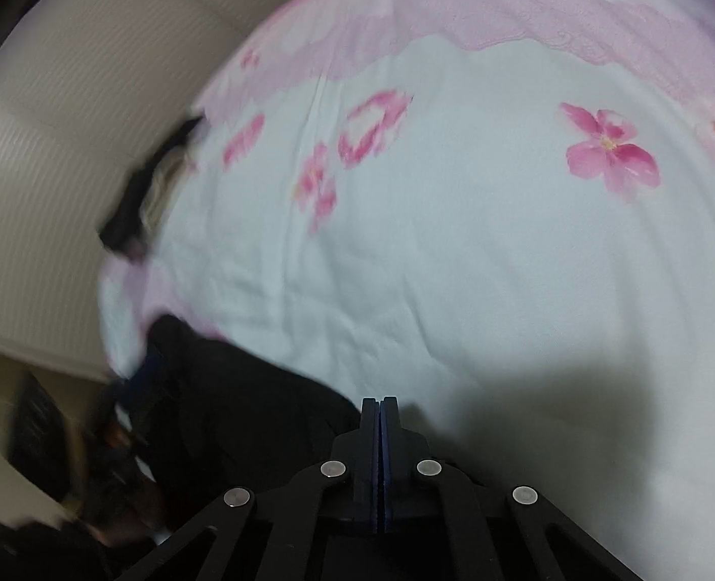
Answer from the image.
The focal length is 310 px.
* **farther from lens, the surface at (543, 300) or the surface at (372, 367):** The surface at (372, 367)
* **camera range to the surface at (354, 504):** 63 mm
* **the surface at (372, 367) → the surface at (354, 504) length:** 87 mm
* **the surface at (575, 128) z-depth:** 95 mm
* **the surface at (341, 125) distance from viewpoint:** 214 mm
* **estimated depth of the surface at (638, 297):** 78 mm
* **the surface at (498, 456) camera range:** 98 mm
